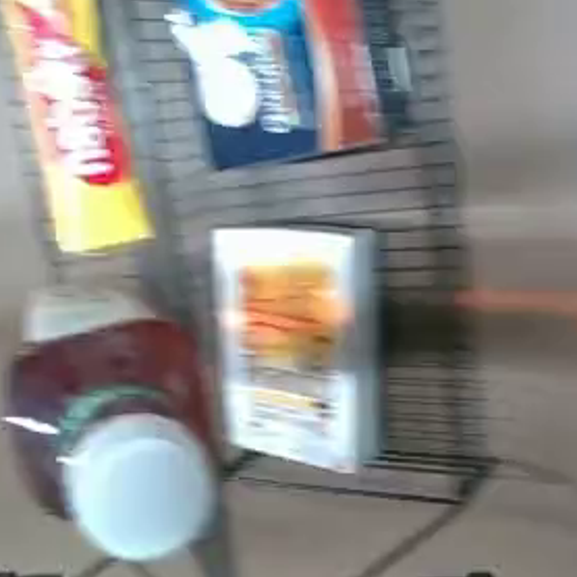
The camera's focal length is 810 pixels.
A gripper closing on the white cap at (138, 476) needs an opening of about 4.0 cm.
